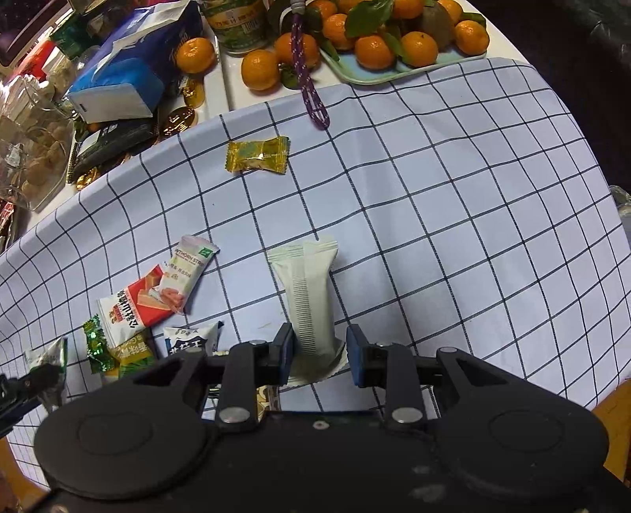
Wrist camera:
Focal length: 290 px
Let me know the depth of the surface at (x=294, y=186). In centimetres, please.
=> 22.9
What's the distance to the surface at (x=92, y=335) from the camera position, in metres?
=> 0.192
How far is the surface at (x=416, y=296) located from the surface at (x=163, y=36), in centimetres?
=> 34.2
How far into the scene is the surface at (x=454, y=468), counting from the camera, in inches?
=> 1.5
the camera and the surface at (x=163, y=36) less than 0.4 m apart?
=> yes
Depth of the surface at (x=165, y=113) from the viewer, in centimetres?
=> 25.2
